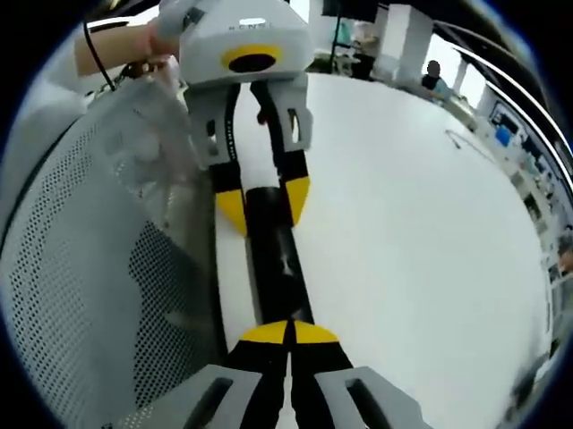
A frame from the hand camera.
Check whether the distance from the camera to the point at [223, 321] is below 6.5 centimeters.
Nope.

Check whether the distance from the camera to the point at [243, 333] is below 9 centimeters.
Nope.

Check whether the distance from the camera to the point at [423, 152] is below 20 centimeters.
Nope.

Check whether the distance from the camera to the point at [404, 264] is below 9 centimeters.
Nope.

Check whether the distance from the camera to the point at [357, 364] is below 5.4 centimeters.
Nope.

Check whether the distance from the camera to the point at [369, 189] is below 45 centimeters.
Yep.

